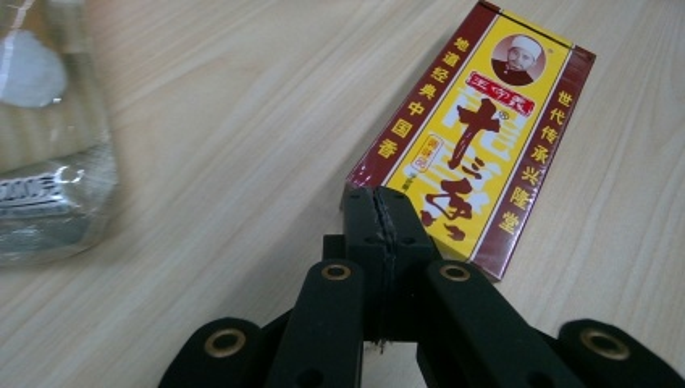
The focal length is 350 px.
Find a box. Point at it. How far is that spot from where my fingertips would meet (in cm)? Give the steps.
Where the fingertips would meet: at (374, 214), depth: about 11.2 cm
Box: at (475, 138), depth: about 13.8 cm
Forward = object depth - fingertip depth = 13.8 - 11.2 = 2.6 cm
Right of the fingertips: about 4.3 cm
Down from the fingertips: about -2.8 cm
Distance = sqrt(forward^2 + right^2 + down^2) = sqrt(2.6^2 + 4.3^2 + (-2.8)^2) = 5.8 cm
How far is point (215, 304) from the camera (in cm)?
11.9
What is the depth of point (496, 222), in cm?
12.5
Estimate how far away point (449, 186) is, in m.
0.13
